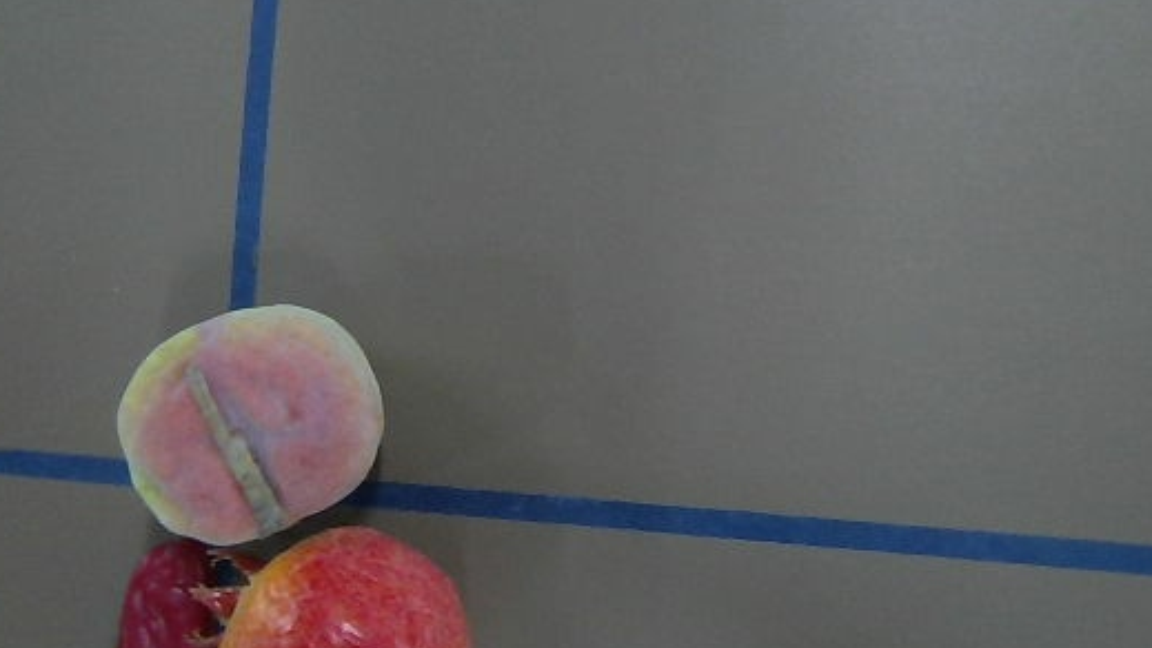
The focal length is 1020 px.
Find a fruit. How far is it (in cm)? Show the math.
Location: (251, 416)
Edges: (131, 473), (370, 371)
Span in the image = √((370 − 131)² + (473 − 371)²) = 260 px
True span ≈ 7.9 cm
Distance from the camera = focal length × true span / span in the image = 1020 × 7.9 / 260 = 31.0 cm
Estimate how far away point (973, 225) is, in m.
0.360
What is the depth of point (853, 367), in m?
0.360
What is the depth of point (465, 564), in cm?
36.9
